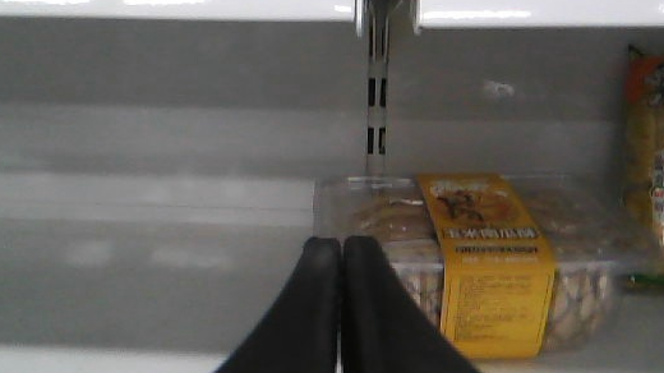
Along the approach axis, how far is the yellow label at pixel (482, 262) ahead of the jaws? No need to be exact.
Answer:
The along-axis distance from the fingertips to the yellow label at pixel (482, 262) works out to 26 centimeters.
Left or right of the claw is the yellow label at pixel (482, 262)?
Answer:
With respect to the fingers, the yellow label at pixel (482, 262) is located on the right.
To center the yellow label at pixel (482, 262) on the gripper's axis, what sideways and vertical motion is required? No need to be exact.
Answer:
To center the yellow label at pixel (482, 262) on the tool axis, the gripper moves 9 centimeters right and 16 centimeters down.
